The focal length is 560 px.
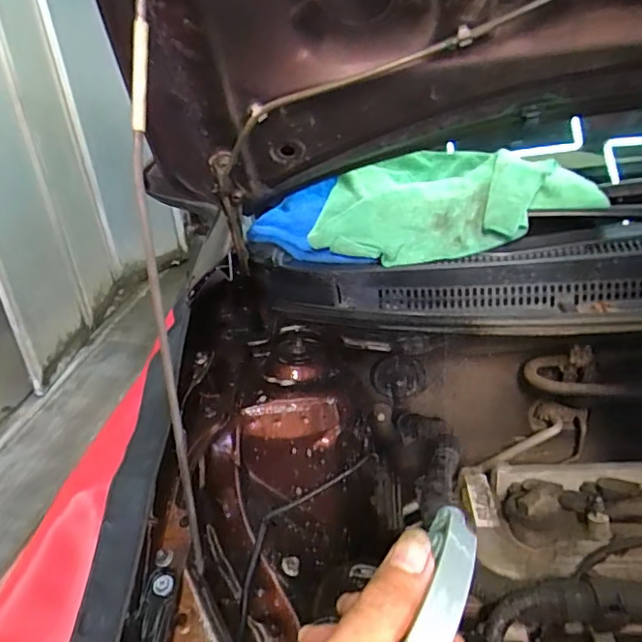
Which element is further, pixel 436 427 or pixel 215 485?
pixel 436 427

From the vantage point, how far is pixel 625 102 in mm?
604

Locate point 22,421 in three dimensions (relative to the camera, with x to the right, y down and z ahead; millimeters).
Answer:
(-1150, 386, 2156)

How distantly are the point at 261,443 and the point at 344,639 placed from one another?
0.477 metres

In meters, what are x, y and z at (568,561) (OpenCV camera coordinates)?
(0.244, 0.237, 0.552)

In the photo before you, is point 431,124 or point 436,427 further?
point 436,427

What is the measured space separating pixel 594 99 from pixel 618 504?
1.385ft

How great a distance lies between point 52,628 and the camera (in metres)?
0.426

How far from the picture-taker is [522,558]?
54.8 cm

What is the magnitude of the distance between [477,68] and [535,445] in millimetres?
552

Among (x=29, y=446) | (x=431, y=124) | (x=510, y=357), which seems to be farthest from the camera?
(x=29, y=446)

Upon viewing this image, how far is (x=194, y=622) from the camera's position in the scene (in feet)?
1.442

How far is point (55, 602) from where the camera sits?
0.437 metres

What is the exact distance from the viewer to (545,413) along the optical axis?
86.5 cm

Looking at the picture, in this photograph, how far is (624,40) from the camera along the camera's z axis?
53.6 cm

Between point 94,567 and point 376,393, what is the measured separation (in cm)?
51.7

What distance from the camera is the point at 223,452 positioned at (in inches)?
25.81

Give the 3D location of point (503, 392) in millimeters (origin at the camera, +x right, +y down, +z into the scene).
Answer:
(272, 106, 835)

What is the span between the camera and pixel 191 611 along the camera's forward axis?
1.461 feet

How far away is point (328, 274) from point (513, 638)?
43.3 cm

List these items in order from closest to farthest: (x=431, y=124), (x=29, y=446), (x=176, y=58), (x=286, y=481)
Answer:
(x=176, y=58)
(x=431, y=124)
(x=286, y=481)
(x=29, y=446)

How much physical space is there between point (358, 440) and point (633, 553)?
0.316 metres

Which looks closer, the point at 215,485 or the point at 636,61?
the point at 636,61
